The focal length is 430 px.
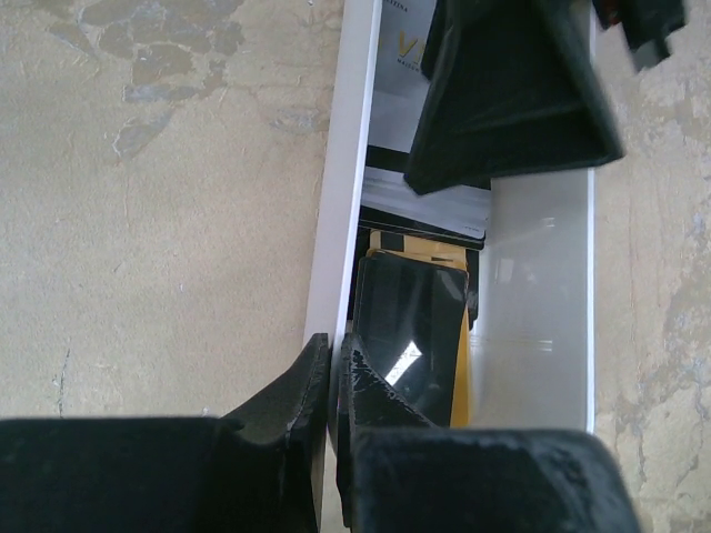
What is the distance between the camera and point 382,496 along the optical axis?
0.030m

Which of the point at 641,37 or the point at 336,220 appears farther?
the point at 336,220

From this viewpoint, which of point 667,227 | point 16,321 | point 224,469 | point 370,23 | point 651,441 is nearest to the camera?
point 224,469

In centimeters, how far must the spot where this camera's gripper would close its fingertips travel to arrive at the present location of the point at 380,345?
6.0

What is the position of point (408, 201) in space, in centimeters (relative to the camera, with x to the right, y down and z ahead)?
(2.4, -3.5, 22.0)

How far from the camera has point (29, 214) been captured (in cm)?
18.8

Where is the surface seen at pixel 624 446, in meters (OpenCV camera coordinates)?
(0.161, 0.108, 0.260)

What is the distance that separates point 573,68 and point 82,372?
0.215m

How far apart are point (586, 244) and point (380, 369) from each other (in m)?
0.105

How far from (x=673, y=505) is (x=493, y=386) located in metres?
0.162

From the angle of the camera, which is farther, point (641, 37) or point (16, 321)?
point (16, 321)

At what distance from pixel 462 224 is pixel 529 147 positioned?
8.2 cm

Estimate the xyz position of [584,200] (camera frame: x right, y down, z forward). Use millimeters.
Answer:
(95, -30, 182)

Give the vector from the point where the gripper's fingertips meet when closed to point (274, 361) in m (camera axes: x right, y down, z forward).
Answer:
(-0.034, 0.019, 0.061)

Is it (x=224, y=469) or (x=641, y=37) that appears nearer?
(x=224, y=469)

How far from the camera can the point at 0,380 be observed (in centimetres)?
17.7

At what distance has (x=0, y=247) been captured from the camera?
18.3cm

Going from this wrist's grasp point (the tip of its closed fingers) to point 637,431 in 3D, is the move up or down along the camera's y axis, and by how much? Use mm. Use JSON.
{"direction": "down", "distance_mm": 75}

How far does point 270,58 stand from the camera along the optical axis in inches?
8.99

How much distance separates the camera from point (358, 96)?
0.166 m

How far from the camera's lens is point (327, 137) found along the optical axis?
231 mm

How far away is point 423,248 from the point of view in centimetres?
22.0

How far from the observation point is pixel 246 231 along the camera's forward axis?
21.3 cm

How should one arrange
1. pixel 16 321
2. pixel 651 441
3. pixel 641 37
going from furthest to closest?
pixel 651 441
pixel 16 321
pixel 641 37

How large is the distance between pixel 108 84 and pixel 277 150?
8.4 centimetres

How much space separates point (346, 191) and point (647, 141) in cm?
25.2

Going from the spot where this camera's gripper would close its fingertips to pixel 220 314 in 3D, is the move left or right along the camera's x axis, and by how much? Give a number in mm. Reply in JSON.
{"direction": "left", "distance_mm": 59}
